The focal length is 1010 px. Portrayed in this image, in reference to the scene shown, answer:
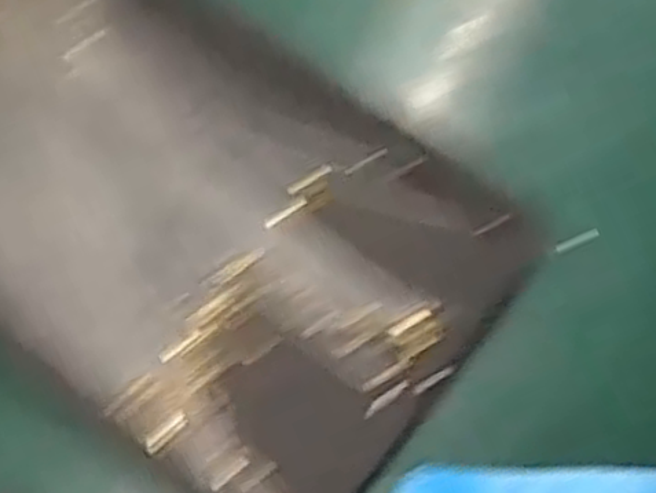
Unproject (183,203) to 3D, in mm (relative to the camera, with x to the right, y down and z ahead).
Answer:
(-51, -15, 353)

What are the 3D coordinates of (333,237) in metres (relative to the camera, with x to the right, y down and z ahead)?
(0.002, -0.003, 0.362)

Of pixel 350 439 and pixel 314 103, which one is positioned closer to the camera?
pixel 350 439

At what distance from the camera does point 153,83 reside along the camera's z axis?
1.232ft

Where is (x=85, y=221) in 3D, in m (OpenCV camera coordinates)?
(-0.084, -0.009, 0.345)

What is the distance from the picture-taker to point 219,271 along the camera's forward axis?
0.350 m

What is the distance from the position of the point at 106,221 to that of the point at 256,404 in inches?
3.22

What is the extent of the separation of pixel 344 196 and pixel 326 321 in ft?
0.161

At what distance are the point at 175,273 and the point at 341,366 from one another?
66 mm

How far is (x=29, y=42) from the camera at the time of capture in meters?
0.378

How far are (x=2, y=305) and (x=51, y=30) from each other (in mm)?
111

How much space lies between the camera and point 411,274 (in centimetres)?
35.9

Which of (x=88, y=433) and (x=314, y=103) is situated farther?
(x=314, y=103)

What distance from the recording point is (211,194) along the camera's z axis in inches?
14.15

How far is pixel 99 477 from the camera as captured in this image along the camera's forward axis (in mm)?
329

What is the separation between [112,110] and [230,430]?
0.125m

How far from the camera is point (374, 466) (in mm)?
332

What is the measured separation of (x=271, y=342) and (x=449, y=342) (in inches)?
2.36

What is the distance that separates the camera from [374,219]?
0.367 m

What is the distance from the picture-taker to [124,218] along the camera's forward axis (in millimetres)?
348

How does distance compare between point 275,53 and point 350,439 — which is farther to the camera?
point 275,53
